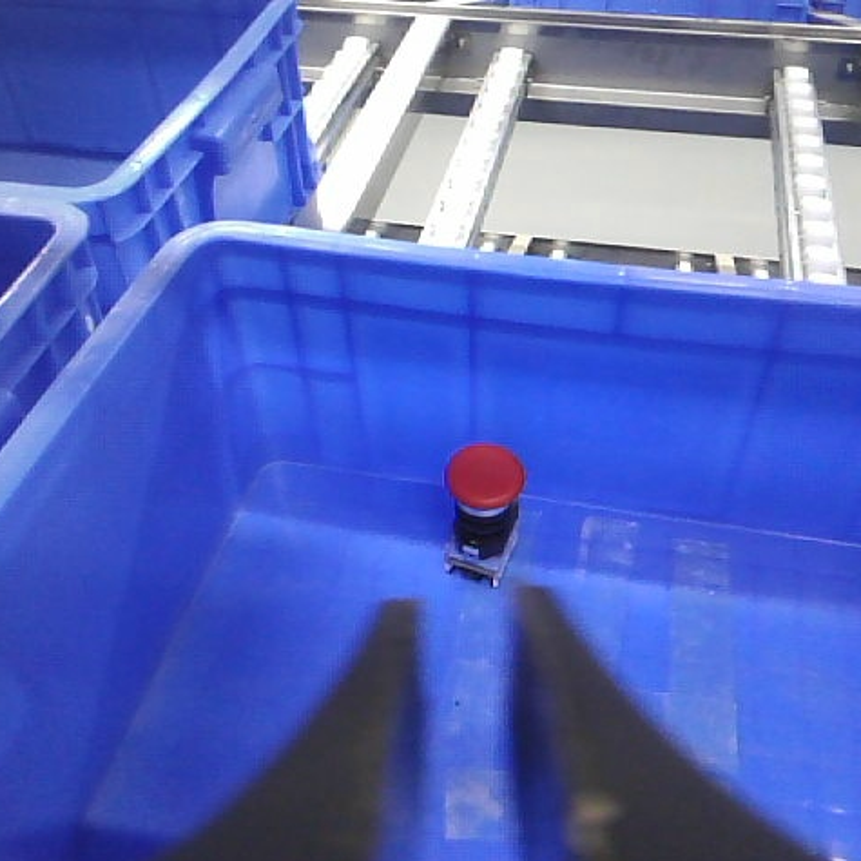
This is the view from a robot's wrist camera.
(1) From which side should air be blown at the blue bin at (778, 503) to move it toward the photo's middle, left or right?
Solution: right
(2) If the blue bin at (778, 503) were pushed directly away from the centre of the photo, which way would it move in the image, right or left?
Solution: right
